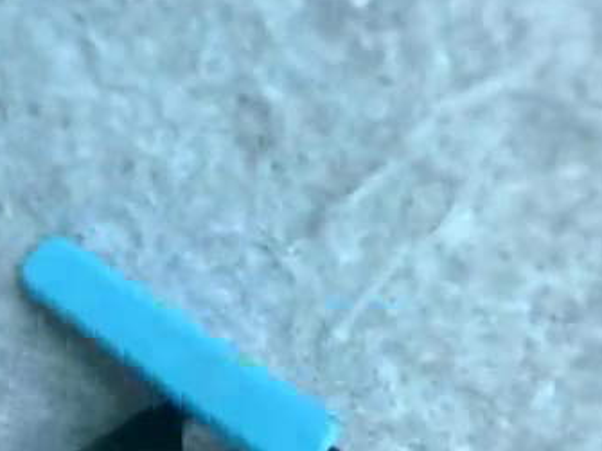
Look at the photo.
Give me the range from the camera to the point at column 94, row 342. Use millimetres. Answer: 113 mm
Measure how far the point at column 196, row 403 and the point at column 459, row 137 are from each other. Use millimetres. Answer: 48 mm
I want to know how far the point at column 279, row 171 is from the camera. Use millimetres. Answer: 108 mm
What depth would a depth sensor at the camera report for the point at column 196, row 403 in millimetres? Answer: 99 mm
how far away is the point at column 263, row 410 from the camera in this shot
Use millimetres. Answer: 98 mm
